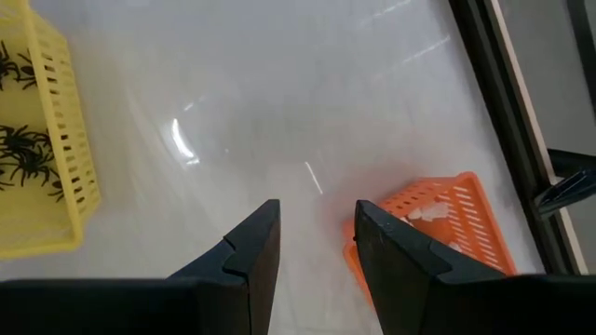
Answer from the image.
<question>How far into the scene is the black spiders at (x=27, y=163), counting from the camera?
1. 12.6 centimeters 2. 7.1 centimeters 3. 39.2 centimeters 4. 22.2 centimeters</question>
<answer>4</answer>
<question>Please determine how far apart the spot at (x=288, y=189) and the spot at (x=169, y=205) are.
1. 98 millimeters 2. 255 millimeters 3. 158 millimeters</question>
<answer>1</answer>
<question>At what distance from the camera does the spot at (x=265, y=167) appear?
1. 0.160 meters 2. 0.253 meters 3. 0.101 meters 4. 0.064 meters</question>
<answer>2</answer>
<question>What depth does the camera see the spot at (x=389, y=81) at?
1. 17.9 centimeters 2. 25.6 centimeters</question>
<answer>2</answer>
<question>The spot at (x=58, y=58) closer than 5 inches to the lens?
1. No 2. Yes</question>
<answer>1</answer>
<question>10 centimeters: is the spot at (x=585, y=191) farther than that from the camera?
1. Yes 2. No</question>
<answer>1</answer>
